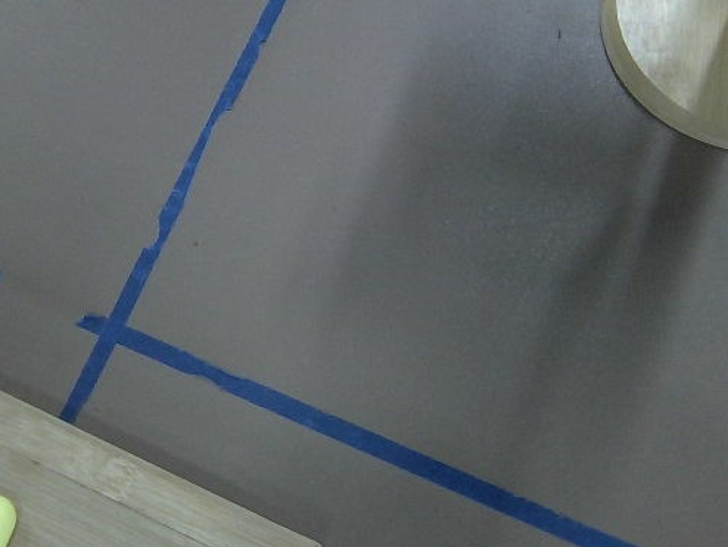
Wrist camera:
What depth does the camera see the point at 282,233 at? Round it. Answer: 14 inches
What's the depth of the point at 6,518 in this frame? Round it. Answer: 12 inches
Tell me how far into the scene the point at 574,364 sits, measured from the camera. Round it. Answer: 13 inches
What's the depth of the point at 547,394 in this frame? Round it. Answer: 13 inches
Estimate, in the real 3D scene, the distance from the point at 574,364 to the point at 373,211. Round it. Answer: 5 inches
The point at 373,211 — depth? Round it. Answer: 14 inches
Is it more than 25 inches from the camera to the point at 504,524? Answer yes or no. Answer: No
